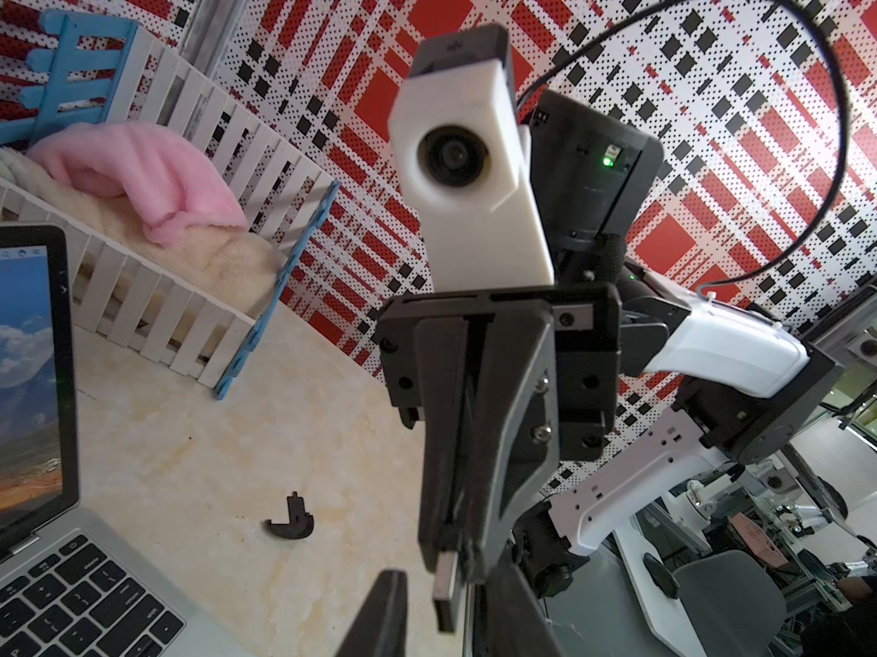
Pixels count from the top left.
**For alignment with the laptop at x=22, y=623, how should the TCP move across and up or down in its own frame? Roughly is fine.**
It's 26 cm left and 16 cm down in the gripper's frame.

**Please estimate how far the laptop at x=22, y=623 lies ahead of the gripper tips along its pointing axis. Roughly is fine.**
Still 9 cm.

